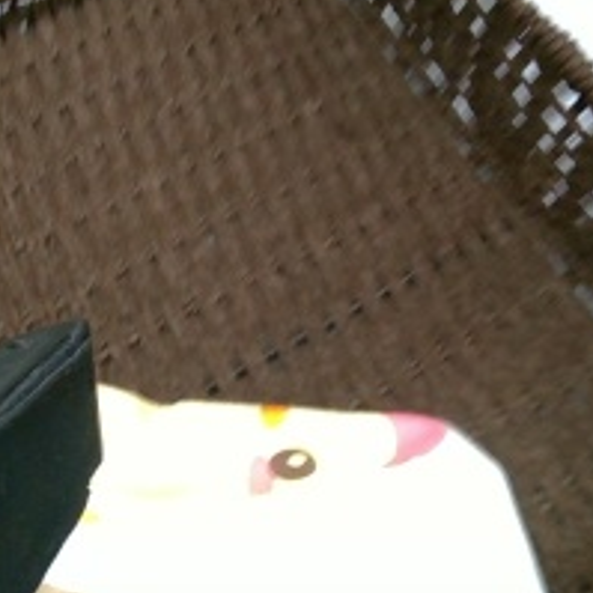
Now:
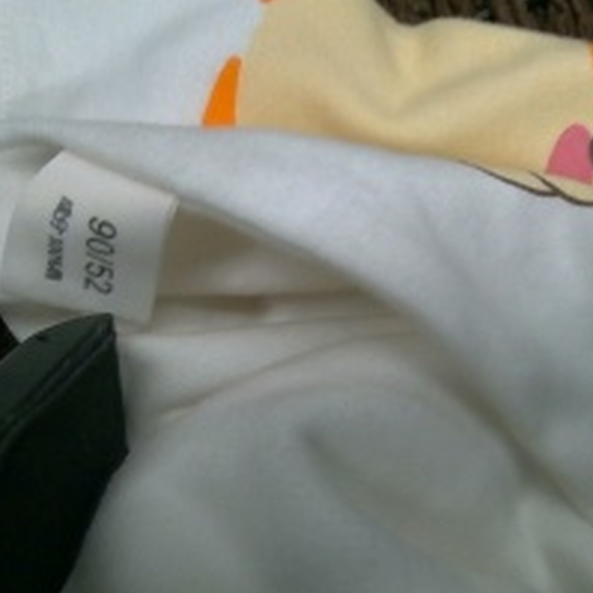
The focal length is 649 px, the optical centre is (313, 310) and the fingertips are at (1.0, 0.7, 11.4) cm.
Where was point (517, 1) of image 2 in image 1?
[228, 377]
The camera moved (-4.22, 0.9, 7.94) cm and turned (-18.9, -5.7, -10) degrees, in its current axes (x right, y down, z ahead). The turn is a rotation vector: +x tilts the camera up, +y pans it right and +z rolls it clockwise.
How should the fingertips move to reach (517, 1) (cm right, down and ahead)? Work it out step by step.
In image 1: (228, 377)
Lens distortion: small
With the camera's turn undone = (228, 377) rotated by (18.9, 5.7, 10) degrees = (301, 151)
Disparity in x = 301 − 517 = -216 px
Pixels from centre = 301 − 313 = -12 px
Depth = (focal length × move right − pixels from centre × move ahead) / disparity = (649 × (-4.22) − (-12) × 7.94) / (-216) = (-2738.78 − (-95.28)) / (-216) = -2643.5 / (-216) = 12.2 cm
Right of the camera = (x − centre x) × depth / focal length = (517 − 313) × 12.2 / 649 = 3.8 cm
Down from the camera = (y − centre y) × depth / focal length = (1 − 310) × 12.2 / 649 = -5.8 cm
Offset = (right, down, depth) − fingertips = (3.8, -5.8, 12.2) − (1.0, 0.7, 11.4) = (2.8, -6.5, 0.8) cm
Between the fingers? no
